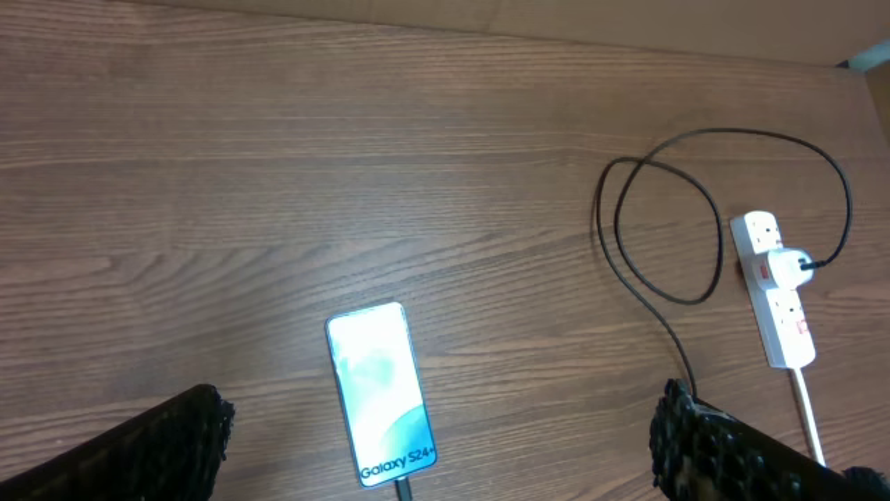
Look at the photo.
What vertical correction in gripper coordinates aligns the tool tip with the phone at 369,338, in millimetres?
down by 194 millimetres
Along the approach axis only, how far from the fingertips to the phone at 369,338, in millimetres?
around 282 millimetres
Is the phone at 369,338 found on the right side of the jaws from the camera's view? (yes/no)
no
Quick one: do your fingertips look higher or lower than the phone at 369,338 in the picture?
lower
